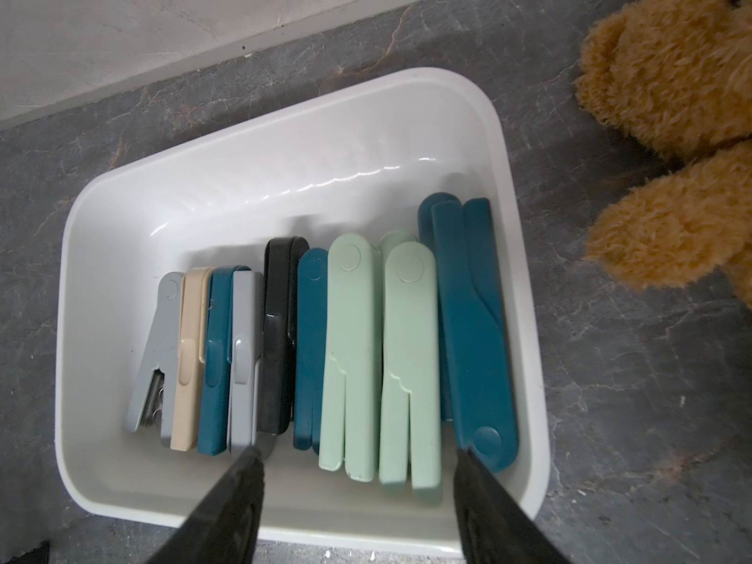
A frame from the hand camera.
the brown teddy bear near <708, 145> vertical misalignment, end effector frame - up: 7.4cm
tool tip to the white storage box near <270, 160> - 21.2cm
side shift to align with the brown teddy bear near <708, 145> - right: 17.7cm
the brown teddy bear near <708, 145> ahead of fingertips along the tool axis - 11.4cm
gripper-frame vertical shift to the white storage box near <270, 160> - up: 5.8cm
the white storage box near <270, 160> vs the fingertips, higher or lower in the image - higher
